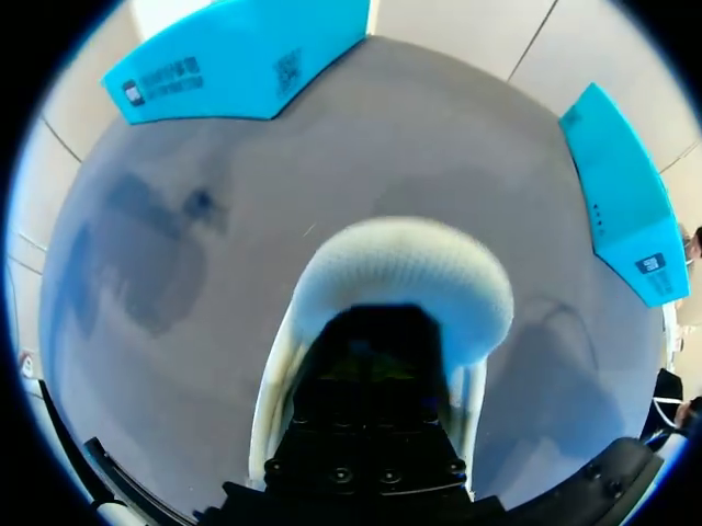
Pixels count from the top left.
The spot at pixel (474, 135) has a depth from the camera of 0.203 m.
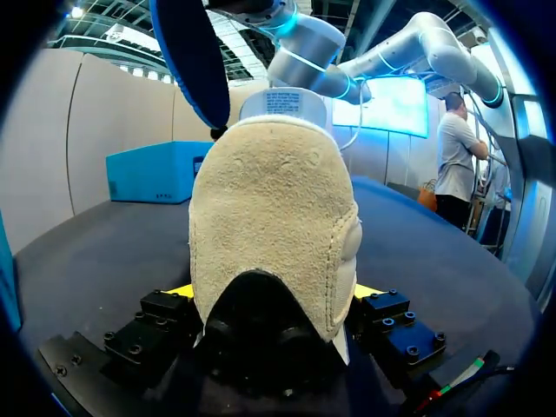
The spot at pixel (282, 191) has a depth from the camera of 0.064 m.
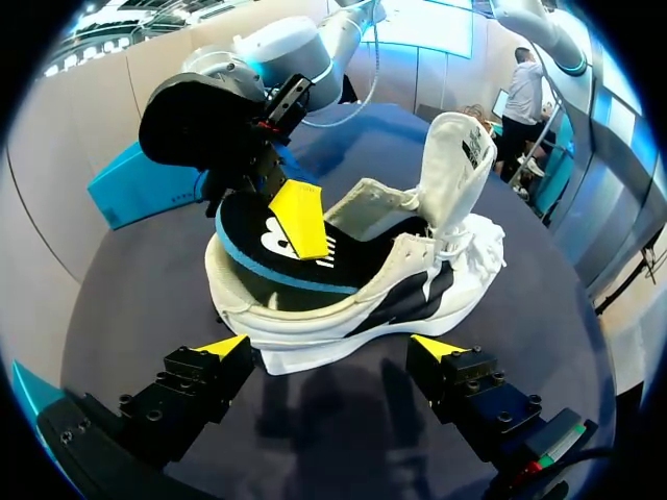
The shoe at (354, 302) has a depth from the camera of 0.119 m.
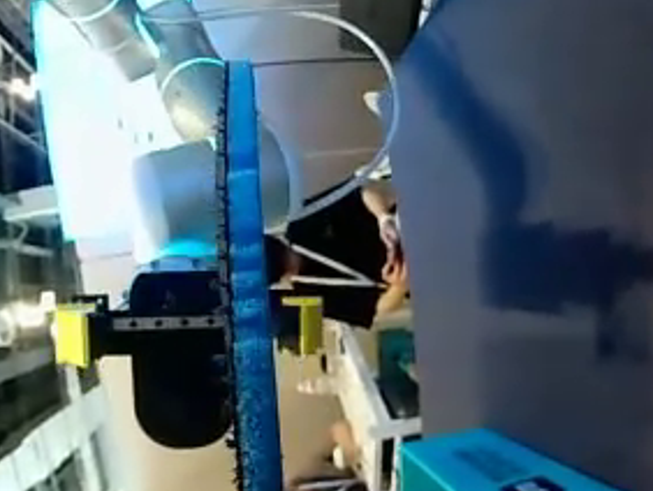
The insole at (246, 415) has a depth from the camera of 0.075 m.
